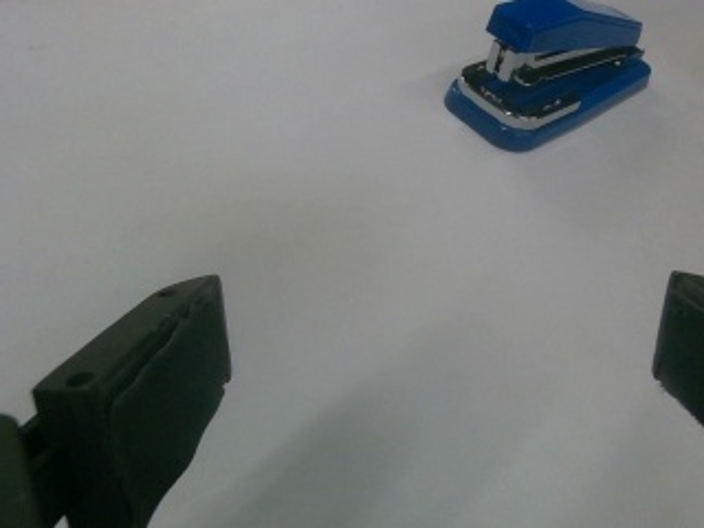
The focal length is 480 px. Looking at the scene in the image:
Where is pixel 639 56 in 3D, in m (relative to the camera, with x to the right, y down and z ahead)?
(0.172, -0.124, 0.269)

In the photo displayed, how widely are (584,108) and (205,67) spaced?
199mm

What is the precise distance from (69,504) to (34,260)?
13.4 cm

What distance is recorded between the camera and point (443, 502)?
0.13m

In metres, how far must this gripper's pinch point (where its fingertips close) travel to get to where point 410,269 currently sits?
0.07

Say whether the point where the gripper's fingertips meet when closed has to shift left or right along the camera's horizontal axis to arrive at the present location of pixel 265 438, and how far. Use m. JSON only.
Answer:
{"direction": "left", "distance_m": 0.045}

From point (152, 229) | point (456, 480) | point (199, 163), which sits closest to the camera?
point (456, 480)

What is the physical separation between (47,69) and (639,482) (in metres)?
0.30

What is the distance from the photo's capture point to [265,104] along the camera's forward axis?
9.32 inches

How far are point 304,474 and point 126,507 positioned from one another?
0.246 feet

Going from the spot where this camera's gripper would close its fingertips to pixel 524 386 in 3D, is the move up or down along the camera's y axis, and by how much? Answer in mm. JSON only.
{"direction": "down", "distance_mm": 34}

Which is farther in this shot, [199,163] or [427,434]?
[199,163]

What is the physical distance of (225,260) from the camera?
0.18 metres

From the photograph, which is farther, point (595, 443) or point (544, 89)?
point (544, 89)

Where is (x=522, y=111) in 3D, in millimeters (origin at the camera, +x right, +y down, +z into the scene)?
(83, -74, 223)

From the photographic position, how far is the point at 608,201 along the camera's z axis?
8.28 inches

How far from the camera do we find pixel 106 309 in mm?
161

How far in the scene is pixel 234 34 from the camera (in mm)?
276

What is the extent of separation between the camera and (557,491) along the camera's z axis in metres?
0.13

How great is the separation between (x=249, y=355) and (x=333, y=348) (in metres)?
0.03

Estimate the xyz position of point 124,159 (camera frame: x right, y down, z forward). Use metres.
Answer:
(-0.094, -0.044, 0.206)

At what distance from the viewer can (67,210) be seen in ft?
0.61

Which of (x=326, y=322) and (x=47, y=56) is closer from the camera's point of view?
(x=326, y=322)

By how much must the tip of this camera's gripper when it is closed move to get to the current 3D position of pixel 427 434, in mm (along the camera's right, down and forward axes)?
(3, 45, 30)

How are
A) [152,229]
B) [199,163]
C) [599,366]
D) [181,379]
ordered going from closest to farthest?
1. [181,379]
2. [599,366]
3. [152,229]
4. [199,163]

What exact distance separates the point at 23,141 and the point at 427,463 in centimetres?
20.5

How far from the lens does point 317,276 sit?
17.5 cm
